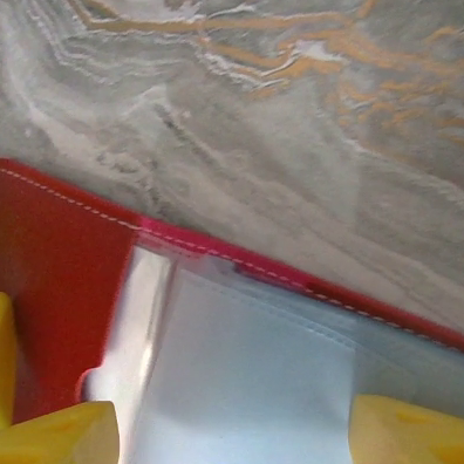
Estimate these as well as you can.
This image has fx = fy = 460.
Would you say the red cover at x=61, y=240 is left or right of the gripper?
left
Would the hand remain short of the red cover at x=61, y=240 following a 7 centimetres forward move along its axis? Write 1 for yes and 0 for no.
0
